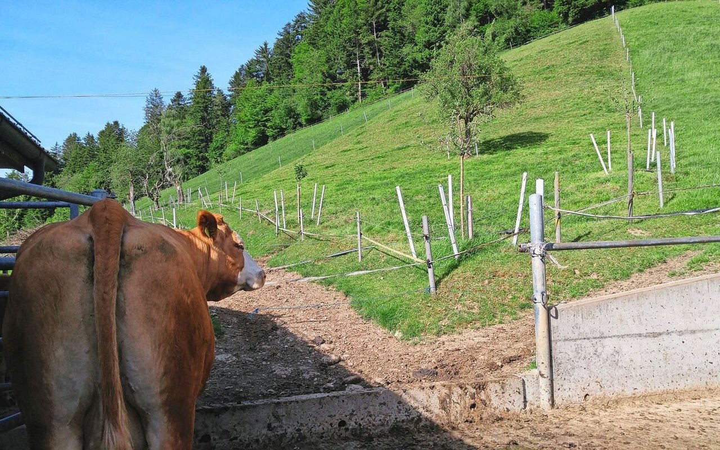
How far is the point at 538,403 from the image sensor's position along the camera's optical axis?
4.71 m

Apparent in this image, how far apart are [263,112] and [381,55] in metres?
20.3

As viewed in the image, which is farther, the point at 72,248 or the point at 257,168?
the point at 257,168

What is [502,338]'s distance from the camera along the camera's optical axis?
269 inches

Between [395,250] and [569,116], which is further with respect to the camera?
[569,116]

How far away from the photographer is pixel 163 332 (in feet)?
8.01

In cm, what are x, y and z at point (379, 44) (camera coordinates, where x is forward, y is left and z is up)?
(7875, -299, 2779)

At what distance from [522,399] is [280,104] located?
7403 centimetres

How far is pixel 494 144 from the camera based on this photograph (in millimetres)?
28406

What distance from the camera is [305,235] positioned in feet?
56.0

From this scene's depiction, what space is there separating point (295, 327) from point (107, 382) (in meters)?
6.14

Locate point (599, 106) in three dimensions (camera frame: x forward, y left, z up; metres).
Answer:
(30.97, -14.51, 7.21)

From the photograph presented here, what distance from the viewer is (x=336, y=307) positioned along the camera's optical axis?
9.37 meters

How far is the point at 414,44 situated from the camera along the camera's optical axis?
73.5 meters

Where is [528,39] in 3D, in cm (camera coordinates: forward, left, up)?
(6662, -2197, 2425)

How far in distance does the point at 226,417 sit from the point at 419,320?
13.8ft

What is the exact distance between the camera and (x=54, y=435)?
230 centimetres

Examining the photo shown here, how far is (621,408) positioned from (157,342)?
415 cm

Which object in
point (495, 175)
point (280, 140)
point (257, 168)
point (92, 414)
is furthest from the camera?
point (280, 140)

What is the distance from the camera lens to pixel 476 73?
80.8 ft

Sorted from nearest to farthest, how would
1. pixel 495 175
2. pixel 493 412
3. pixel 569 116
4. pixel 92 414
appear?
pixel 92 414 < pixel 493 412 < pixel 495 175 < pixel 569 116

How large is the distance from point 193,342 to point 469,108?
2376 centimetres

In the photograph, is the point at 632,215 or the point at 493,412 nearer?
the point at 493,412
